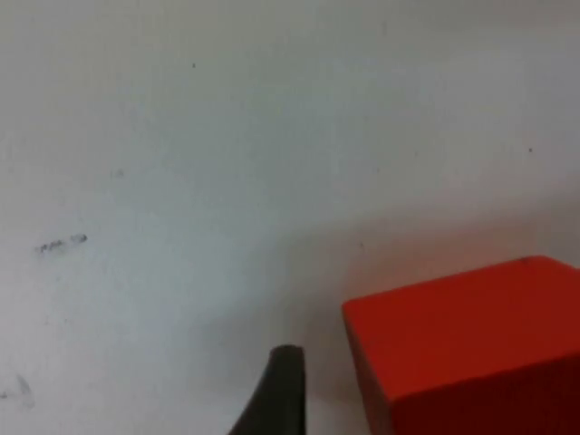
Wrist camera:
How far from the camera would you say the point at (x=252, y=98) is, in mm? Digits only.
116
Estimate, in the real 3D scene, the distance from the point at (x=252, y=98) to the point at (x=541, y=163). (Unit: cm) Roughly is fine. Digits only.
6
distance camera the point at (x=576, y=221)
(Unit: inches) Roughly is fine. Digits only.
5
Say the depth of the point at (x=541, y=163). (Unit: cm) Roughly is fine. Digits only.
12
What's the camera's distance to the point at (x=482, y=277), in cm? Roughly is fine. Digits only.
12
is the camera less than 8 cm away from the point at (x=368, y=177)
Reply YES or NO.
NO
